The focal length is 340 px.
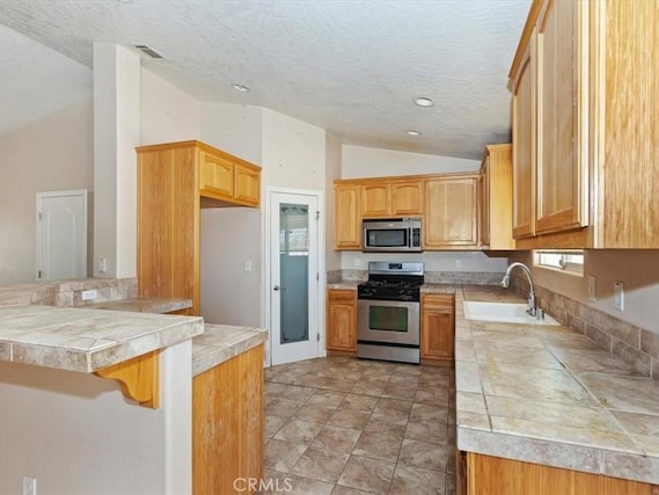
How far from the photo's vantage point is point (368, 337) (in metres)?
4.07

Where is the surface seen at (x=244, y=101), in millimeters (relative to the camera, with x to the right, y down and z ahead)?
(-915, -1592, 3715)

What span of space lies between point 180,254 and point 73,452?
190 cm

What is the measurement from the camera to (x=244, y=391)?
1.60 metres

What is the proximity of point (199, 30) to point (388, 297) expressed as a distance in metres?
3.10

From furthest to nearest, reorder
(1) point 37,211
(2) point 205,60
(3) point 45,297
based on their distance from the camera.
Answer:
1. (1) point 37,211
2. (2) point 205,60
3. (3) point 45,297

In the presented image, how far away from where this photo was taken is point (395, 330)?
398 cm

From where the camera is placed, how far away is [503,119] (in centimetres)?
286

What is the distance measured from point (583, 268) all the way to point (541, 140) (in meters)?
0.99

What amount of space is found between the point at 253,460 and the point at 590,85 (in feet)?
6.40

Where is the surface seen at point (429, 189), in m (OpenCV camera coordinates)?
(1.25, -0.72, 4.16)

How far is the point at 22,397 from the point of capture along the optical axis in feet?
4.40

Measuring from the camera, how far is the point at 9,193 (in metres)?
4.59

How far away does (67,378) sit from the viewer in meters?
1.27

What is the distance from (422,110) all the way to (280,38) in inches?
51.8

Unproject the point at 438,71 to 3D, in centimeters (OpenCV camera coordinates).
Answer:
(71, -115, 218)

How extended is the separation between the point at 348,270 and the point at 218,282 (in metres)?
1.81

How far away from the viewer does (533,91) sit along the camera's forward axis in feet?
3.88

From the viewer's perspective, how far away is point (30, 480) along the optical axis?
1350 millimetres

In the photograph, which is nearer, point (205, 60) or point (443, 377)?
point (205, 60)

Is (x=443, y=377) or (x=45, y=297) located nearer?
(x=45, y=297)

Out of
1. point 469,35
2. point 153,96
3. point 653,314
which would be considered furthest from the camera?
point 153,96

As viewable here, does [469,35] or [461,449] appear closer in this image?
[461,449]
